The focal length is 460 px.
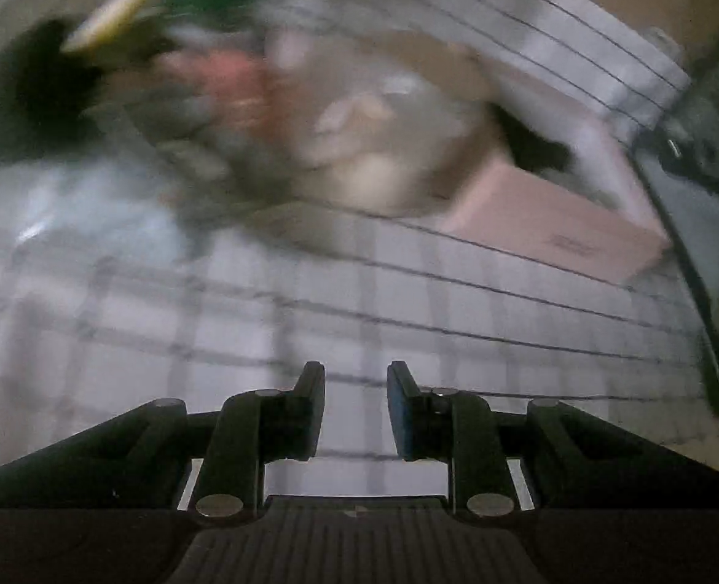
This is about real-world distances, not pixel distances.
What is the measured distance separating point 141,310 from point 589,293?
31.4 cm

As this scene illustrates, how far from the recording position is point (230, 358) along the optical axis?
18.9cm

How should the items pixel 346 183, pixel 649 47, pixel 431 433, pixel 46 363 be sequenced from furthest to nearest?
pixel 649 47 → pixel 346 183 → pixel 46 363 → pixel 431 433

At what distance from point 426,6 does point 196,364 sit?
1.386 ft

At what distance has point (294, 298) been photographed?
0.724ft

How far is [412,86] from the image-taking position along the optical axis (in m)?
0.220

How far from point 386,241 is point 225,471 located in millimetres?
213

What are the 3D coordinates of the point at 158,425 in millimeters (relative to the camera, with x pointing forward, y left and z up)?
(82, 39, -27)

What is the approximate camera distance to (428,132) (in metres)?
0.237

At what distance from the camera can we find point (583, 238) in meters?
0.314

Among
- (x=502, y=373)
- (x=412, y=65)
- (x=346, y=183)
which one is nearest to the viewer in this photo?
(x=412, y=65)

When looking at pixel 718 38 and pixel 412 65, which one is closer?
pixel 412 65

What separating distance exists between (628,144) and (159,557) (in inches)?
25.37

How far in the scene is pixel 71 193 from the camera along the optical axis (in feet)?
0.654

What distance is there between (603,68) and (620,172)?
6.37 inches

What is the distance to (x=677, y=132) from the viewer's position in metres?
0.439

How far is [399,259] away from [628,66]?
0.427m

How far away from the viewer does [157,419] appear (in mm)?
84

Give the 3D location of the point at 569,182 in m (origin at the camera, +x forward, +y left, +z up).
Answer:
(0.427, -0.217, 0.109)

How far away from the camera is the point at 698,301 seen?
397 millimetres

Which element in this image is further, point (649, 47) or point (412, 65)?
point (649, 47)

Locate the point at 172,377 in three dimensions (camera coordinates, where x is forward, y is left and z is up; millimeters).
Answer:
(173, 75, -35)

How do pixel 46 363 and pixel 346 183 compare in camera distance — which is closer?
pixel 46 363
